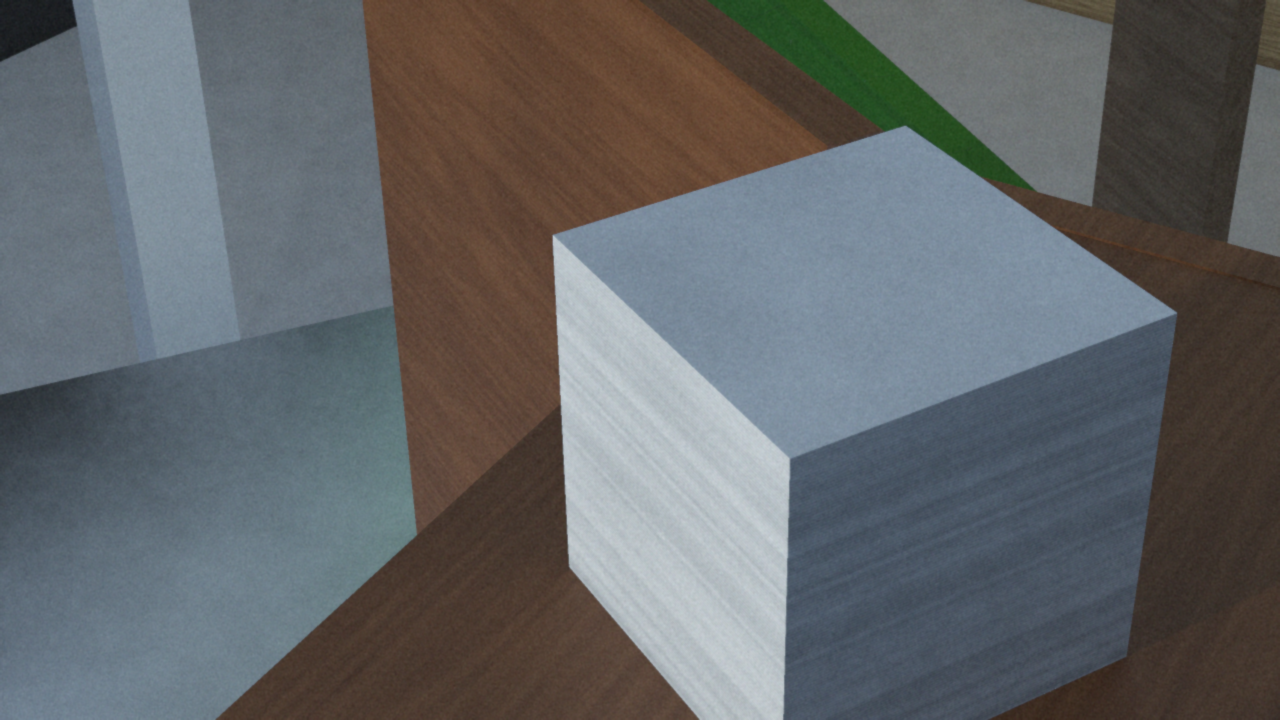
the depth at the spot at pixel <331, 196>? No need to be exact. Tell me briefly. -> Somewhere near 115 in.
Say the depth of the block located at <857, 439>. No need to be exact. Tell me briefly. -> Estimated at 9 in.
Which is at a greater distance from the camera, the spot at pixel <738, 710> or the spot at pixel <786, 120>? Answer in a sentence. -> I'd go with the spot at pixel <786, 120>.
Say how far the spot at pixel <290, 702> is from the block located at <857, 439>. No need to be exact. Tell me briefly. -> About 3 in apart.
